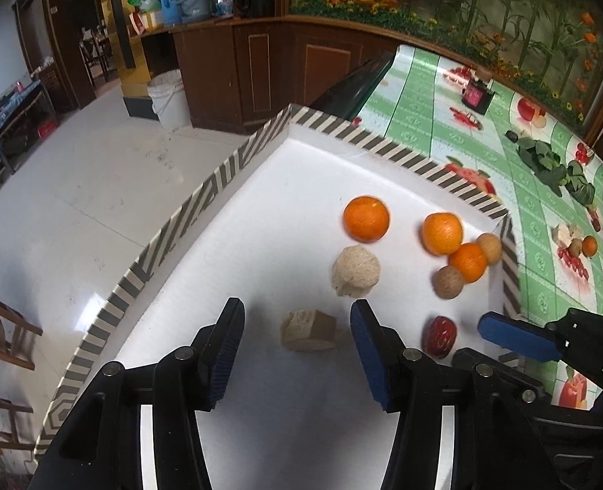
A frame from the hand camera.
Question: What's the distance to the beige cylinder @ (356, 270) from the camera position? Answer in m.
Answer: 0.146 m

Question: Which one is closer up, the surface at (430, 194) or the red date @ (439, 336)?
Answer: the red date @ (439, 336)

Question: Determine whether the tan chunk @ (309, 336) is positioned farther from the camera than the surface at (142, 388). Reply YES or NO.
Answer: YES

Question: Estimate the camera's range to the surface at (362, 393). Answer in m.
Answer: 0.126 m

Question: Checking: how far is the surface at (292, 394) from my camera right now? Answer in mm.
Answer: 123 mm

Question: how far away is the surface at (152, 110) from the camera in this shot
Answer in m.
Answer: 1.520 m

